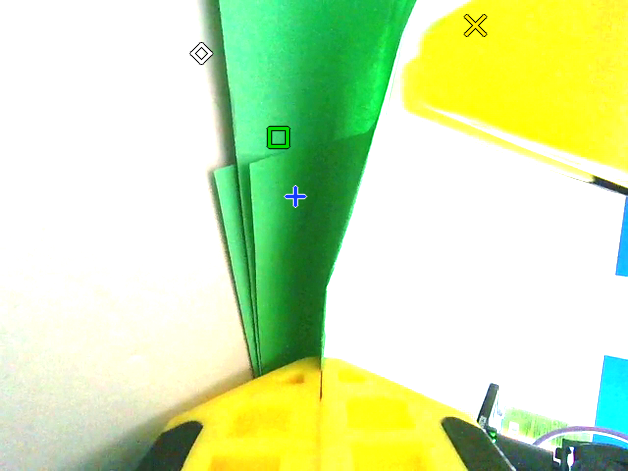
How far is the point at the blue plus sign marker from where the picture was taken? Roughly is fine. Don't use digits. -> nine centimetres
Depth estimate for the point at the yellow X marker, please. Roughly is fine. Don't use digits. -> six centimetres
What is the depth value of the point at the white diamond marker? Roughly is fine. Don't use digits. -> seven centimetres
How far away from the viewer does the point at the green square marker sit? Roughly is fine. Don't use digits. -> eight centimetres
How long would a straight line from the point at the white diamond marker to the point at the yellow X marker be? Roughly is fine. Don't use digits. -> five centimetres
